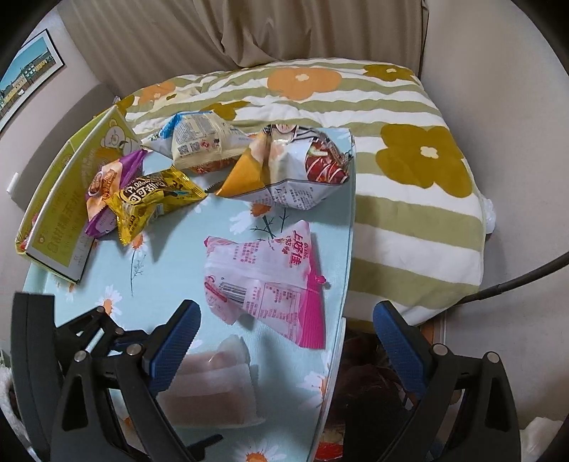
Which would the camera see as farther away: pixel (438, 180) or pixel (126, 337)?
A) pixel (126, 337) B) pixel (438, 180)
B
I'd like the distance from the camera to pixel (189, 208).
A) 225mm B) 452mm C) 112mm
A
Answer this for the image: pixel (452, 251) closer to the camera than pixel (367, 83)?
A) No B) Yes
B
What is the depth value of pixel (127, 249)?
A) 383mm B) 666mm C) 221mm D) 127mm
C
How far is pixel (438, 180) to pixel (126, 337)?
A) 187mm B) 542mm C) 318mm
B
